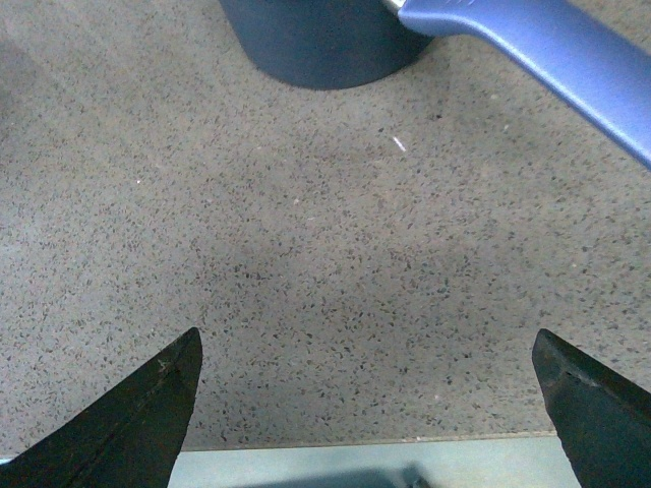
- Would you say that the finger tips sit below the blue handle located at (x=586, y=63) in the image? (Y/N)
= Y
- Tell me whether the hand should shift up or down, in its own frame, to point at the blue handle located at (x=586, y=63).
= up
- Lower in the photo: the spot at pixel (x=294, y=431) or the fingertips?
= the spot at pixel (x=294, y=431)
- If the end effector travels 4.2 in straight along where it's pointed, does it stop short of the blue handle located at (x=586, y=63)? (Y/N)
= N
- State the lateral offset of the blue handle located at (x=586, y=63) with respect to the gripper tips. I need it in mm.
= right: 85
